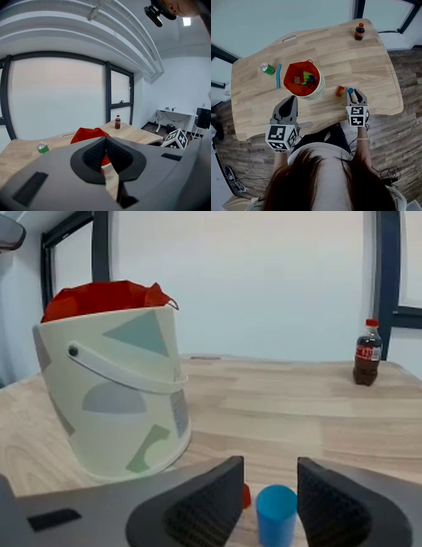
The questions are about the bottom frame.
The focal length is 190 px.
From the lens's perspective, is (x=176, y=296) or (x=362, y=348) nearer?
(x=362, y=348)

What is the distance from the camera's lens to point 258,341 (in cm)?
99.8

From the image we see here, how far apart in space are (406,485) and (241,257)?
1.06 meters

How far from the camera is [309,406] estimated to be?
0.33 meters

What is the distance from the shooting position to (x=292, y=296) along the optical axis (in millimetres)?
838

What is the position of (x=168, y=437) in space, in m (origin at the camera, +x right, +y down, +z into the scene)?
(-0.055, 0.073, 0.245)

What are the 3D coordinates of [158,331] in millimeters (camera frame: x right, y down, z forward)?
(-59, -50, 212)

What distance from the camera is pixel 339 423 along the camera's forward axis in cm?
26.4

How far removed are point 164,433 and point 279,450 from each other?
151 mm

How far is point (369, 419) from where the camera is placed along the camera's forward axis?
253 millimetres

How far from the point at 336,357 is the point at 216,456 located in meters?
0.91

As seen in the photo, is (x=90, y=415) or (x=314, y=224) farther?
(x=314, y=224)

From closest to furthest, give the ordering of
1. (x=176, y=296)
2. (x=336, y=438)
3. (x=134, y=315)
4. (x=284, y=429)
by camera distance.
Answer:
(x=134, y=315) < (x=336, y=438) < (x=284, y=429) < (x=176, y=296)

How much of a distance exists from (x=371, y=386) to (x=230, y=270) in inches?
34.28

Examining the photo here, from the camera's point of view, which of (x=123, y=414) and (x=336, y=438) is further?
(x=336, y=438)

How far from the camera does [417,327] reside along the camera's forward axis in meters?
0.56

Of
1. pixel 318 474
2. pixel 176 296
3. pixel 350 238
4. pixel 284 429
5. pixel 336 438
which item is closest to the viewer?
pixel 318 474

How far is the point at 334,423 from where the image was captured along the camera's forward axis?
26.9 centimetres

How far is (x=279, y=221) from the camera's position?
72.6 cm

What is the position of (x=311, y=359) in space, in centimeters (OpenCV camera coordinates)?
(53.0, -9.8, 91.7)

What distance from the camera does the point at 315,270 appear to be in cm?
74.4

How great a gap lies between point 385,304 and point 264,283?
604mm

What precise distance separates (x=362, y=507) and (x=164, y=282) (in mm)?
1262
